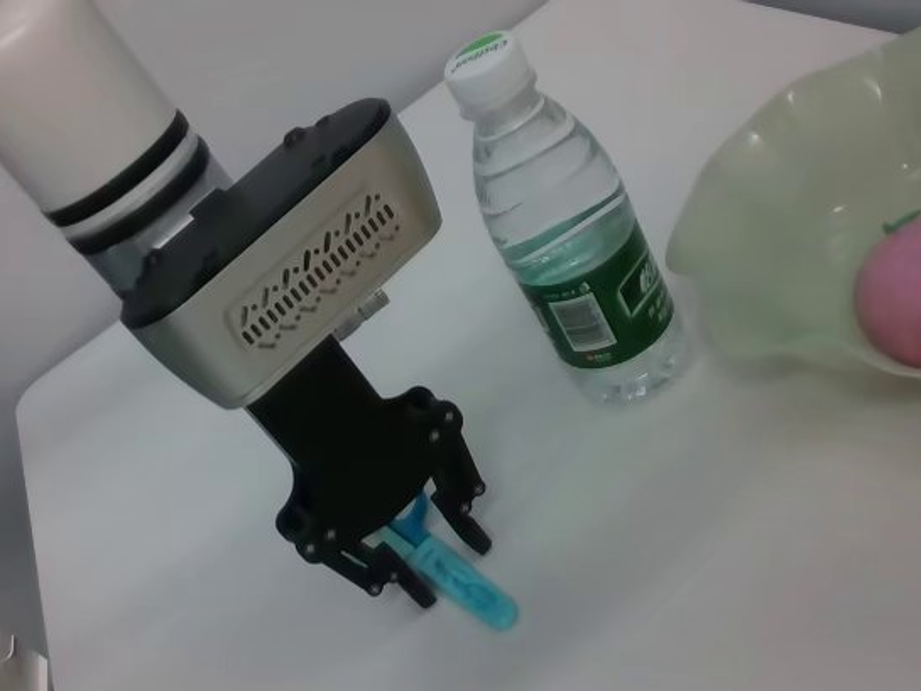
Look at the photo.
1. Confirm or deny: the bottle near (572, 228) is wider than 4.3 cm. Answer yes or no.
Yes.
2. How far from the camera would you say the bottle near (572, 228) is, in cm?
42.5 cm.
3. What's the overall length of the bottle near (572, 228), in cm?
17.8 cm.
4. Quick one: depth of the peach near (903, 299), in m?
0.388 m.
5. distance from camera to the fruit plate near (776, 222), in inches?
19.0 in.
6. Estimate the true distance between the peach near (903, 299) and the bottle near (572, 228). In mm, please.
128 mm.
